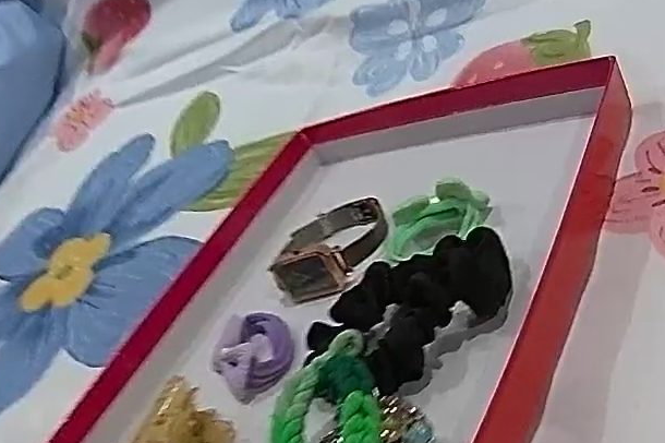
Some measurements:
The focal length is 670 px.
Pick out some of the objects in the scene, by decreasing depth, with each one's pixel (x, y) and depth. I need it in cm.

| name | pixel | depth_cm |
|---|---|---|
| wristwatch | [307, 268] | 31.7 |
| purple hair tie | [253, 352] | 29.5 |
| black scrunchie | [424, 290] | 23.7 |

